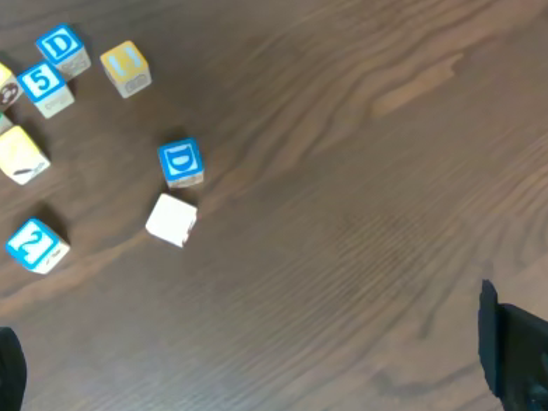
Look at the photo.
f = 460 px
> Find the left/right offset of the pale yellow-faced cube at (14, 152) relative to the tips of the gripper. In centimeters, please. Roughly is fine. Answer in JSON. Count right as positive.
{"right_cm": -18}
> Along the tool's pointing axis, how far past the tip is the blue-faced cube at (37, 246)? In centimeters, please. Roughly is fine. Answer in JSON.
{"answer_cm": 22}
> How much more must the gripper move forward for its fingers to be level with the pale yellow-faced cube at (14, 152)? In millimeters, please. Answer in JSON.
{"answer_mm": 269}
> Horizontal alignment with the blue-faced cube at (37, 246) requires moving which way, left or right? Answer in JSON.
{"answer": "left"}
